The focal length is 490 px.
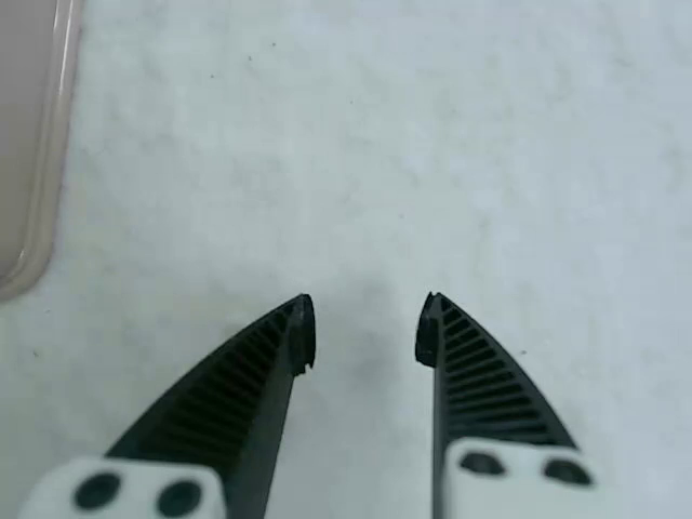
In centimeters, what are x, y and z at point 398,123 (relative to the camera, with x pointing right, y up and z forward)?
(1.8, 6.2, 22.2)

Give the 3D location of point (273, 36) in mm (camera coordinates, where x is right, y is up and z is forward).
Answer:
(-37, 98, 214)

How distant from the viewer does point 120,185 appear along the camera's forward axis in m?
0.205

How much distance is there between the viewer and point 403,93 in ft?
0.732

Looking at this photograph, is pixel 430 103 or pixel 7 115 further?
pixel 430 103

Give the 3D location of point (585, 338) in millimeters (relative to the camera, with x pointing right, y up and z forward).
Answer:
(104, -36, 224)

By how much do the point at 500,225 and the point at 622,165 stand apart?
6.7cm

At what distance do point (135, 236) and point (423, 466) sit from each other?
0.155 metres

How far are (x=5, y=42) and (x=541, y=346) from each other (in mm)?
241

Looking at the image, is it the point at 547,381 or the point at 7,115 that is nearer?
the point at 7,115

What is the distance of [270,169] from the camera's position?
0.699ft

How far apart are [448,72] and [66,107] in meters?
0.163

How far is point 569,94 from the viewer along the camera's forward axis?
235 millimetres

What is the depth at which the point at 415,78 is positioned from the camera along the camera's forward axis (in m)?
0.224

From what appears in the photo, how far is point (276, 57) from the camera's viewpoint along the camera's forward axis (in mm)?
214

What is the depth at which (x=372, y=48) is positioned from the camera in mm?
221

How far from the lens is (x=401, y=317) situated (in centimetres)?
21.4

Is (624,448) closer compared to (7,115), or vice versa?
(7,115)

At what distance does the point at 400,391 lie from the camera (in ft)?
0.691

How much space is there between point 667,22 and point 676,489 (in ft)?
0.738

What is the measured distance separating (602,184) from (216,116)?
0.180 metres
